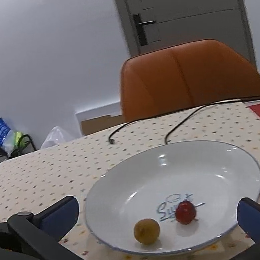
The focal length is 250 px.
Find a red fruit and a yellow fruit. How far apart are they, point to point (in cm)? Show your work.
Red fruit: at (186, 211), depth ≈ 24.7 cm
Yellow fruit: at (147, 230), depth ≈ 22.9 cm
Gap across the image ≈ 4.1 cm
Depth gap = 24.7 − 22.9 = 1.8 cm
Straight-line distance = √(gap across the image² + depth gap²) = √(4.1² + 1.8²) = 4.5 cm
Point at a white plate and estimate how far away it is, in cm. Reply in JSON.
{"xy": [232, 165], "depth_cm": 30.0}
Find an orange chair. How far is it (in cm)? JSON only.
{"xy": [191, 77], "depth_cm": 76.8}
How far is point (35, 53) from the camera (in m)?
1.634
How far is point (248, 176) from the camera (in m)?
0.266
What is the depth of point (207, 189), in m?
0.300
